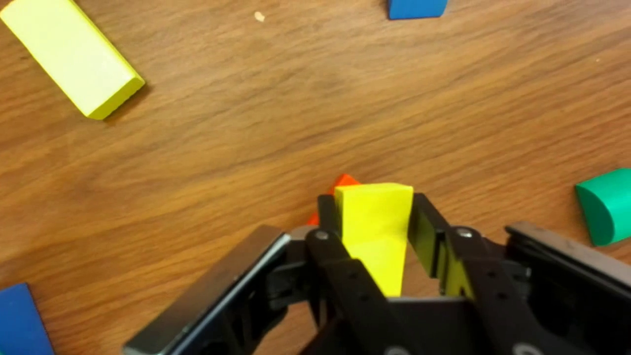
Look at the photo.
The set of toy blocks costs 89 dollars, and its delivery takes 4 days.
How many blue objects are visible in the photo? There are two blue objects visible.
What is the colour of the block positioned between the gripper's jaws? The block is yellow.
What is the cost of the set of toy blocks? The set of toy blocks costs 89 dollars.
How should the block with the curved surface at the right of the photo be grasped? Gently, by its flat faces.
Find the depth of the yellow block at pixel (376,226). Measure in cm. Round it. 15 centimeters.
